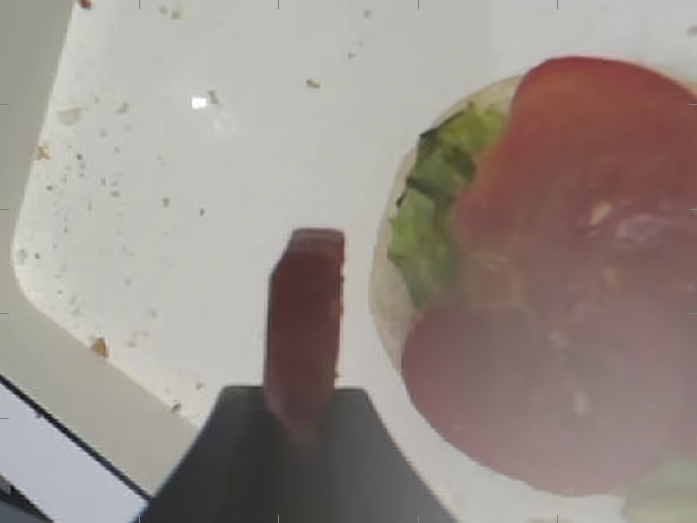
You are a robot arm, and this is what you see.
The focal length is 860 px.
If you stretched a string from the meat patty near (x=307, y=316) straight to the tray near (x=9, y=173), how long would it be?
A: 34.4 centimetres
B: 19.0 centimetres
B
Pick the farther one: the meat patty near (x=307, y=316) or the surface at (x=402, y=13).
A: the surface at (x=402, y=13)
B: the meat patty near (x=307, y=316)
A
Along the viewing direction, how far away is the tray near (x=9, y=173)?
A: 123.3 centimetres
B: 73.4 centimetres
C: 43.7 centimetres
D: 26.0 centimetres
D
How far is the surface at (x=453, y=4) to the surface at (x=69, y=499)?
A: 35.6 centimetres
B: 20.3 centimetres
B
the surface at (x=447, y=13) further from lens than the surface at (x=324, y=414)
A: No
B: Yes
B
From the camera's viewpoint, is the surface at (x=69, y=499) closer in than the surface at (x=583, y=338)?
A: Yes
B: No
B
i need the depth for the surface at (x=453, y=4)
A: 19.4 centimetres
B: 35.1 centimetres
A
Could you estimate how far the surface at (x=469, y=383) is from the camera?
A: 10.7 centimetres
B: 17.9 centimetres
B
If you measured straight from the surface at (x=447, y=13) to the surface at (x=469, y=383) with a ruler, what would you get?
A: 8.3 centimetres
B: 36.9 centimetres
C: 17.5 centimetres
A
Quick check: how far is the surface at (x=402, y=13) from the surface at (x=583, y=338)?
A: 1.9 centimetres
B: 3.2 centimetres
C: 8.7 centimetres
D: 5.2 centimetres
C
